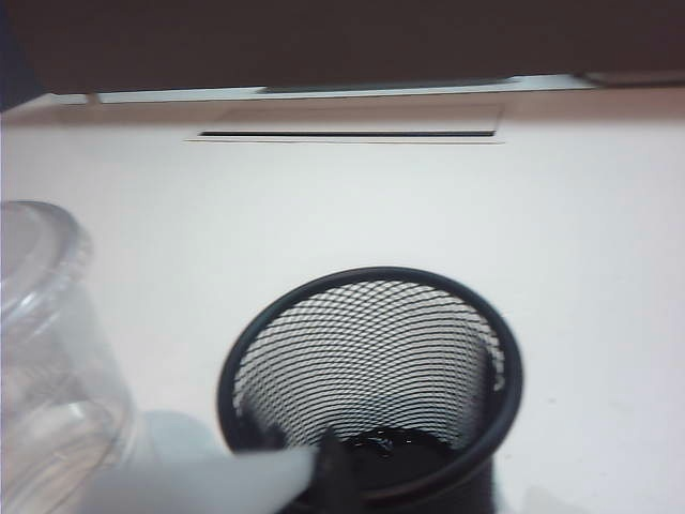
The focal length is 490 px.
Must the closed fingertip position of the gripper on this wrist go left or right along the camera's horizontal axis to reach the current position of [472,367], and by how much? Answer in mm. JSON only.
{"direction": "right", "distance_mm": 50}

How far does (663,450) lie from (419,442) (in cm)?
10.9

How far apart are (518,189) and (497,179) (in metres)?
0.025

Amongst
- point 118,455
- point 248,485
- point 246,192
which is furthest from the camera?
point 246,192

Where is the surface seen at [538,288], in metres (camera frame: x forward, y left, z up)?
(0.307, -0.120, -0.021)

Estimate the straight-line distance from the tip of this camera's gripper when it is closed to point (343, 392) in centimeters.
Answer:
9.3

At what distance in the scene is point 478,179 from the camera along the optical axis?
43.7cm

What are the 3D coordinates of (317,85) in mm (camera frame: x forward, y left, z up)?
(686, 44, 240)

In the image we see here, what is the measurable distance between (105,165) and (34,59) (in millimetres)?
391

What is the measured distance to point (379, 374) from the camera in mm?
185

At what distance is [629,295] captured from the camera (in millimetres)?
292

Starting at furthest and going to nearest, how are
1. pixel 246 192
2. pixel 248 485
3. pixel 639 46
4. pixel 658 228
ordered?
pixel 639 46
pixel 246 192
pixel 658 228
pixel 248 485

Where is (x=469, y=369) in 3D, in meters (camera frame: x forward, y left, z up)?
(0.162, -0.040, -0.038)

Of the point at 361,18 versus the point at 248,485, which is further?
the point at 361,18

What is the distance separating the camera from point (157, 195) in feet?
1.649

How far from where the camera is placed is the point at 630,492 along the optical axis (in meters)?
0.199

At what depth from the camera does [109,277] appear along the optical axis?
0.386 m

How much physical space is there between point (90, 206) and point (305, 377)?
42.2 cm

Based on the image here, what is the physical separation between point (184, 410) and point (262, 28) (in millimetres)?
555

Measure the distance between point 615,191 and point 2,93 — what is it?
104.8 centimetres

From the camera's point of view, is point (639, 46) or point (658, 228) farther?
point (639, 46)

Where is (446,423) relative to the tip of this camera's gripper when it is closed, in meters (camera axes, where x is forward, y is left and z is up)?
(0.086, -0.046, -0.025)

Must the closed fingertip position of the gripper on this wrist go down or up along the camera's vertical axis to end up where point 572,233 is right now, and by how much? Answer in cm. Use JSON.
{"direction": "up", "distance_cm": 5.3}

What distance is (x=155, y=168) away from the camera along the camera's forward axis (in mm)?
563

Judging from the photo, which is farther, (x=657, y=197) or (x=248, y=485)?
(x=657, y=197)

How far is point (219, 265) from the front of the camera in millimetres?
379

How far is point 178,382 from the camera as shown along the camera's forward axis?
282 mm
